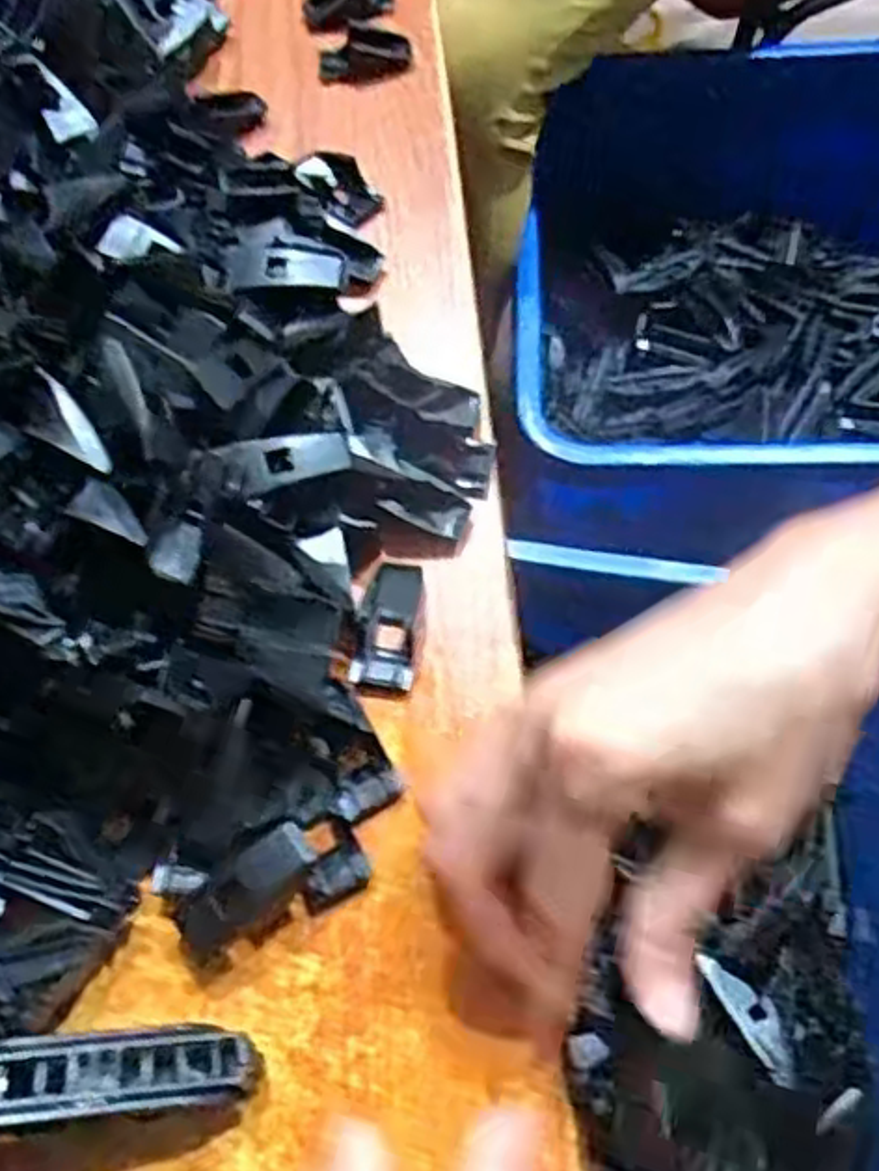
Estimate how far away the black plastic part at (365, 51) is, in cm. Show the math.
Edge pixels: (319, 55), (413, 55)
Physical size ≈ 4.2 cm
Size in pixels = 413 - 319 = 94 px
Focal length ≈ 1040 px
Depth = focal length · physical size / size in pixels = 1040 · 4.2 / 94 = 46.5 cm
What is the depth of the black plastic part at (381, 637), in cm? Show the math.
Edge pixels: (397, 562), (380, 694)
Physical size ≈ 4.2 cm
Size in pixels = √((397 - 380)² + (694 - 562)²) = 133 px
Depth = focal length · physical size / size in pixels = 1040 · 4.2 / 133 = 32.8 cm
